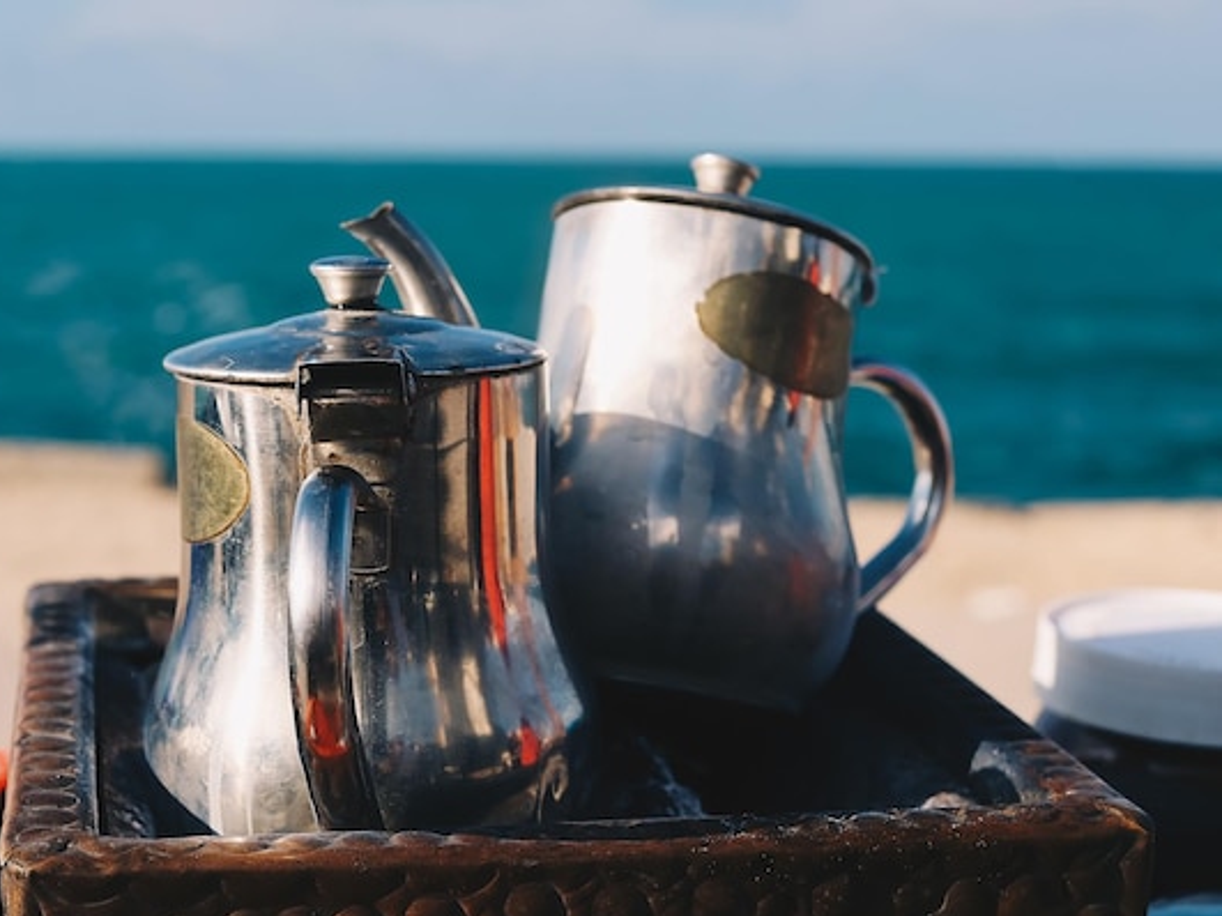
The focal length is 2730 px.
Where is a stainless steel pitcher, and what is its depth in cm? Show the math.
Position in the image: (362, 576)
Endpoints: (353, 258), (371, 825)
Size in the image = sqrt((371 - 353)^2 + (825 - 258)^2) = 567 px
Actual size: about 13.9 cm
Depth = focal length * actual size / size in the image = 2730 * 13.9 / 567 = 66.9 cm
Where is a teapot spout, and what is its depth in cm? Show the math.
Position in the image: (413, 265)
Endpoints: (369, 215), (468, 325)
Size in the image = sqrt((468 - 369)^2 + (325 - 215)^2) = 148 px
Actual size: about 4.3 cm
Depth = focal length * actual size / size in the image = 2730 * 4.3 / 148 = 79.3 cm
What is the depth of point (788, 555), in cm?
75.5
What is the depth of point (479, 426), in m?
0.671
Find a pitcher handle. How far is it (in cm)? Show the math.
Position in the image: (325, 647)
Endpoints: (321, 468), (334, 827)
Size in the image = sqrt((334 - 321)^2 + (827 - 468)^2) = 359 px
Actual size: about 8.3 cm
Depth = focal length * actual size / size in the image = 2730 * 8.3 / 359 = 63.1 cm
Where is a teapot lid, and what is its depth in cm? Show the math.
Position in the image: (353, 334)
Endpoints: (164, 362), (532, 344)
Size in the image = sqrt((532 - 164)^2 + (362 - 344)^2) = 368 px
Actual size: about 9.1 cm
Depth = focal length * actual size / size in the image = 2730 * 9.1 / 368 = 67.5 cm
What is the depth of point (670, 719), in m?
0.787
